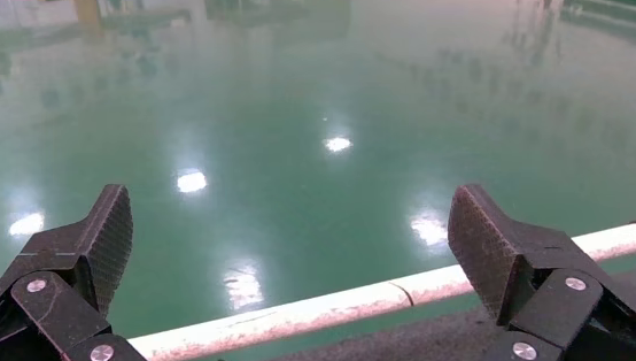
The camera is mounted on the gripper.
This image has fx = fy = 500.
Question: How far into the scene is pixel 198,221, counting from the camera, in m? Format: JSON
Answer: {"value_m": 1.96}

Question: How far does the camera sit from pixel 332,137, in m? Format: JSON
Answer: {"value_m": 2.55}

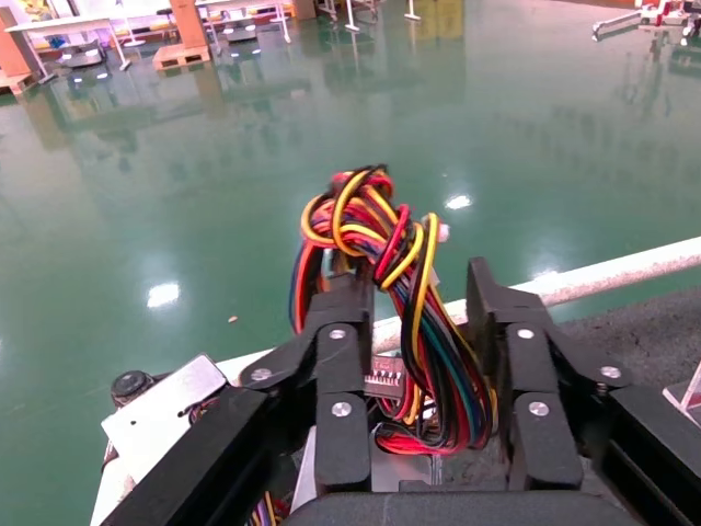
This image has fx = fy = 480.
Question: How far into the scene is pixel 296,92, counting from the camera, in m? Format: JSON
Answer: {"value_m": 4.22}

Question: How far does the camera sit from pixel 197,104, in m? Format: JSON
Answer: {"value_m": 4.24}

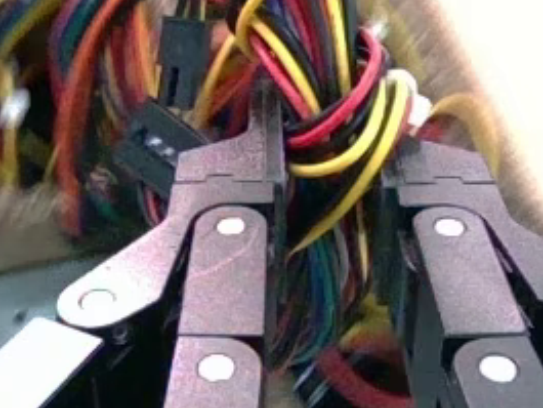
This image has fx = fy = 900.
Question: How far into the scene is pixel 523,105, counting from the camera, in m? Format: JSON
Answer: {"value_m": 0.29}

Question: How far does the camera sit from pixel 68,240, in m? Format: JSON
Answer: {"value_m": 0.25}

